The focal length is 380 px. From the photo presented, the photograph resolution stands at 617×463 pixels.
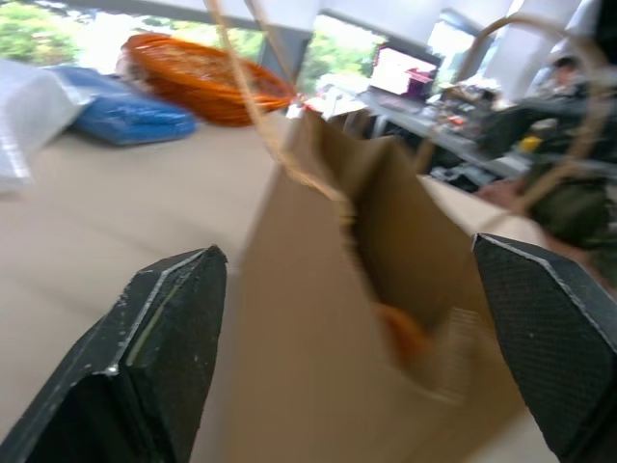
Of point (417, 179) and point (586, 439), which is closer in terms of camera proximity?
point (586, 439)

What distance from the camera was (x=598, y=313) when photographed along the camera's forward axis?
0.199 feet

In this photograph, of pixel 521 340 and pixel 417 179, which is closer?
pixel 521 340

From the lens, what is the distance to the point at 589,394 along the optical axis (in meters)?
0.06

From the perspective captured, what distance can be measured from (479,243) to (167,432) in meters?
0.08

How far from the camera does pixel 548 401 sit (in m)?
0.07

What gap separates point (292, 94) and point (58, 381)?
0.67m

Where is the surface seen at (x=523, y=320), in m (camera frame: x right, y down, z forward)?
(0.044, 0.018, 0.077)

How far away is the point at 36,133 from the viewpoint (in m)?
0.38

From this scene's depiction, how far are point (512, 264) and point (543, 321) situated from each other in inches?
0.62

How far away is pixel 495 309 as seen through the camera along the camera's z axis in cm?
8.9

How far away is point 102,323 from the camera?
61 mm

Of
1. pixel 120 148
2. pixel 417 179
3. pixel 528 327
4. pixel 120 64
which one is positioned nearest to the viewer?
pixel 528 327

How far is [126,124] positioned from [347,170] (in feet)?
1.04

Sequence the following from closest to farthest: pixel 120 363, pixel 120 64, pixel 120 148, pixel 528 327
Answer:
pixel 120 363 → pixel 528 327 → pixel 120 148 → pixel 120 64

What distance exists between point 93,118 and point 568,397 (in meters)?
0.49

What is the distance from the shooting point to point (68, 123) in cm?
43.6

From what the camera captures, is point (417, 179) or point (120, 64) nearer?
point (417, 179)

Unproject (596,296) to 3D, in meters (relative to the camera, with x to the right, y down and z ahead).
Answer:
(0.049, 0.011, 0.064)

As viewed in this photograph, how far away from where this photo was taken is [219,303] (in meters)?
0.09

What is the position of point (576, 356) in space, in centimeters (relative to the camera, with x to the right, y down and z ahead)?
(4.4, 2.0, 6.2)

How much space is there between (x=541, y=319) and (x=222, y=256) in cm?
7.2

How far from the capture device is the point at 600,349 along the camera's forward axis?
0.192 feet
